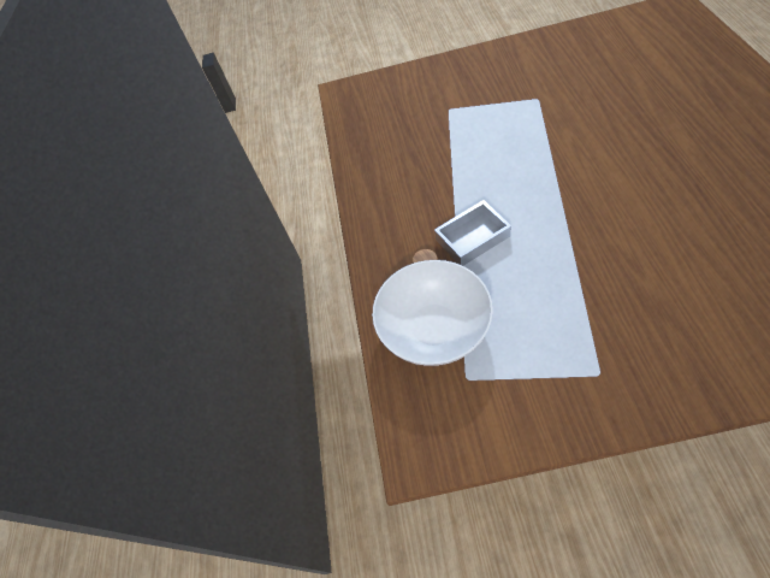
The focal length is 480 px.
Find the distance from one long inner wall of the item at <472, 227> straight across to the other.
7.1 cm
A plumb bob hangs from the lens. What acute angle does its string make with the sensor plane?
56 degrees
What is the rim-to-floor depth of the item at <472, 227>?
2.6 cm
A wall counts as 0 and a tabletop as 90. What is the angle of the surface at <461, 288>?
43 degrees
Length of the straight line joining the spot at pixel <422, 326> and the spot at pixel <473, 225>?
23.6 cm
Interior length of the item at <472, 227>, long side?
10.3 cm
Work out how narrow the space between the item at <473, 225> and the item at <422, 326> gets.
3.9 cm
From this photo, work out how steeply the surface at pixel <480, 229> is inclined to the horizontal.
0 degrees
